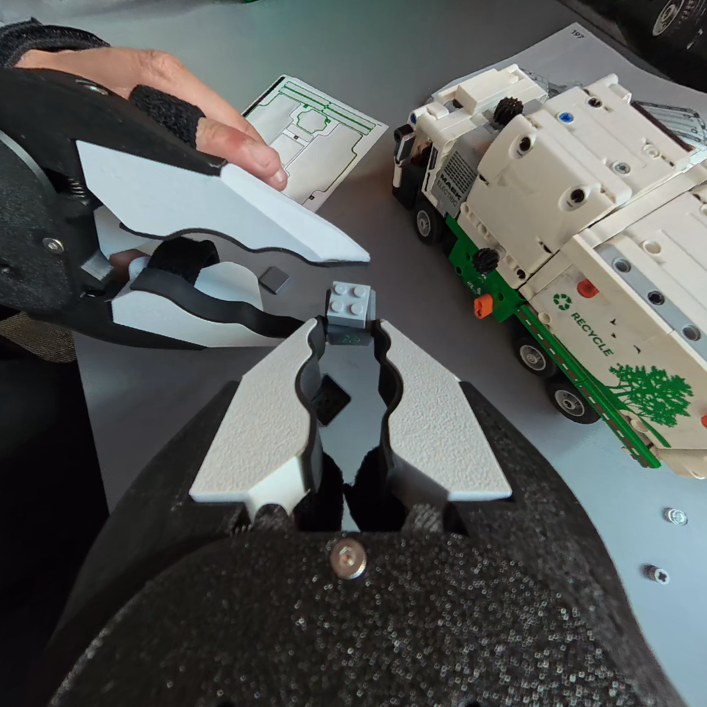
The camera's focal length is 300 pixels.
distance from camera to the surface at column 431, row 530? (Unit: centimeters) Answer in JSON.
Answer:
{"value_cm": 5.6}
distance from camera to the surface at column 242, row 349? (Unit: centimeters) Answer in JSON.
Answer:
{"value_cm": 20.1}
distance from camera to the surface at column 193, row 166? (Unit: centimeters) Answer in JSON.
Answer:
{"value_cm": 9.6}
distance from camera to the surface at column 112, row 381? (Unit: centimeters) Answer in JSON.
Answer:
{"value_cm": 19.5}
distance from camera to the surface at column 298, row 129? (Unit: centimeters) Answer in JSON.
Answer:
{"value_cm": 25.6}
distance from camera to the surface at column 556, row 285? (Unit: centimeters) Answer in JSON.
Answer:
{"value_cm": 13.9}
